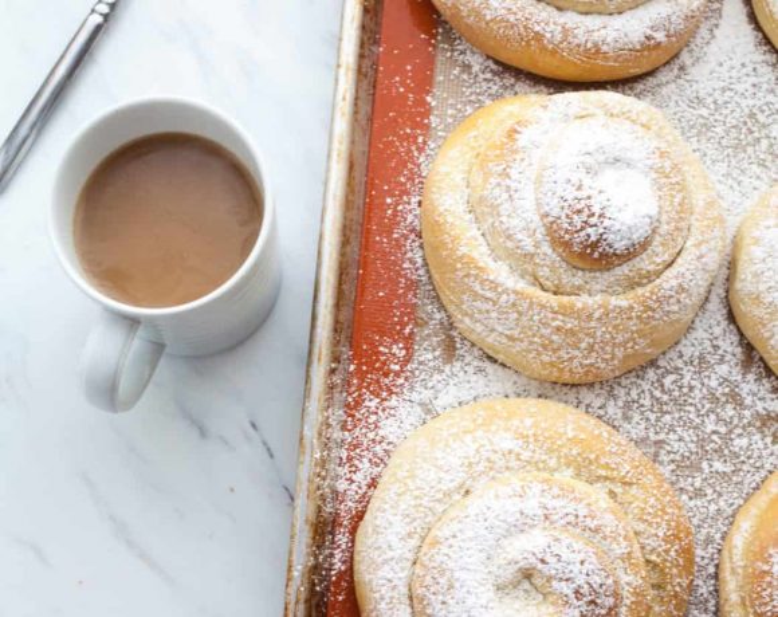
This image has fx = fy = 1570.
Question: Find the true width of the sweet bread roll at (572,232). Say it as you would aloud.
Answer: eleven centimetres

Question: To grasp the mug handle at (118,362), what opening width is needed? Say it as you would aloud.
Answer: three centimetres

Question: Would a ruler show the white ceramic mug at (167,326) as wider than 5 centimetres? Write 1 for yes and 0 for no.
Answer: 1

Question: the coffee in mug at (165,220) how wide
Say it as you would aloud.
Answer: eight centimetres

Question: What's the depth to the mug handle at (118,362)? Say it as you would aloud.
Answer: sixty centimetres

